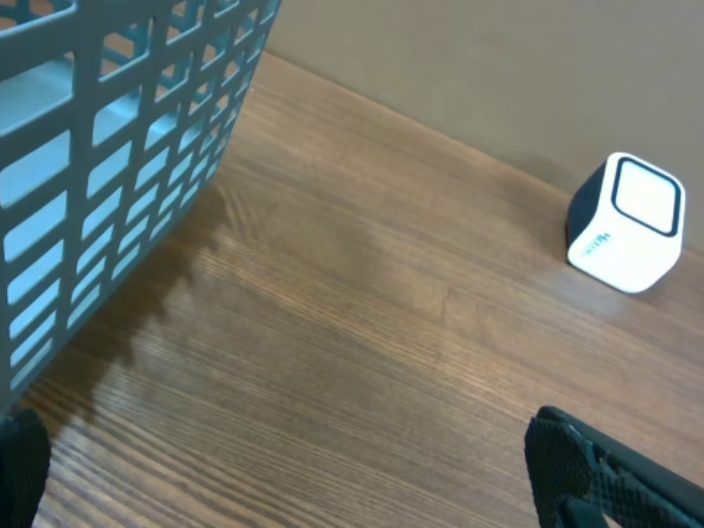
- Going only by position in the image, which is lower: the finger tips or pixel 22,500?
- pixel 22,500
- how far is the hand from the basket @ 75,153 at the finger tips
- 10.0 cm
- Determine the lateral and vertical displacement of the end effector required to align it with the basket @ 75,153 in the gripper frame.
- 6.2 cm to the left / 4.1 cm up
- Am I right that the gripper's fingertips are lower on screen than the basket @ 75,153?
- yes
